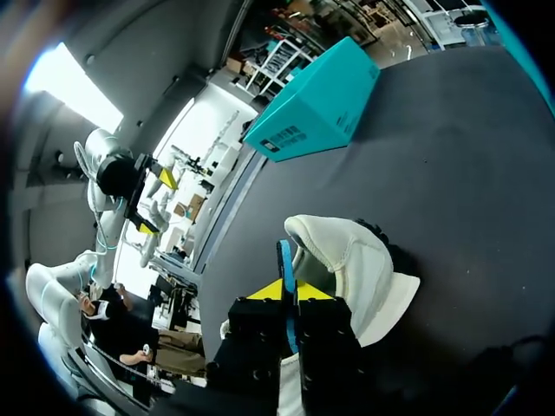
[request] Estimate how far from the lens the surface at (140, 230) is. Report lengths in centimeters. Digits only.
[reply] 24.6
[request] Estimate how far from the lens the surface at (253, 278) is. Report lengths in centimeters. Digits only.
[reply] 36.8
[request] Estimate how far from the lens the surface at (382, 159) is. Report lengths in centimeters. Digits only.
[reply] 23.3
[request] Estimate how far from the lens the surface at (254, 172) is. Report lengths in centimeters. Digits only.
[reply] 80.2
